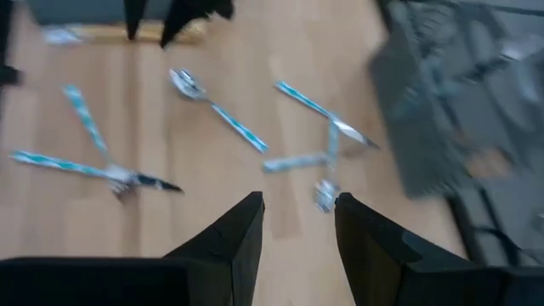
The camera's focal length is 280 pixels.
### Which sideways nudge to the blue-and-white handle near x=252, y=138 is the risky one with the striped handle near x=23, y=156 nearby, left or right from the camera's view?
Left

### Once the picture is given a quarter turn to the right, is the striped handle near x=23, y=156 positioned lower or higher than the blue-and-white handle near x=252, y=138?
Higher

